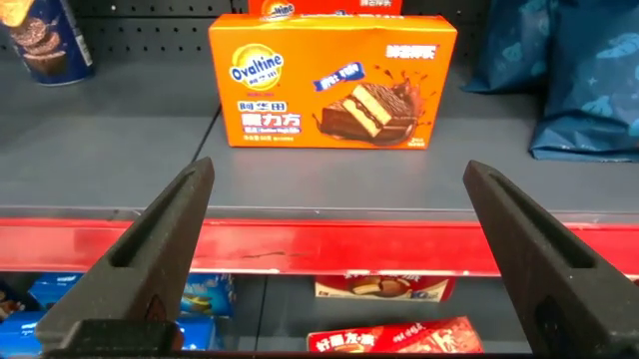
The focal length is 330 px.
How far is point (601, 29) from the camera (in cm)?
28.2
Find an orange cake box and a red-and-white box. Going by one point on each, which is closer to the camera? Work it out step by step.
Orange cake box: pixel (331, 79), depth: about 27.1 cm
Red-and-white box: pixel (444, 337), depth: about 49.3 cm
Comparison: 27.1 < 49.3
Answer: orange cake box
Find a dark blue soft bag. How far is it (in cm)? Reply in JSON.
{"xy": [586, 131], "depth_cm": 28.5}
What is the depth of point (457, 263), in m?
0.249
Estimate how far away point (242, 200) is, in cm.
25.3
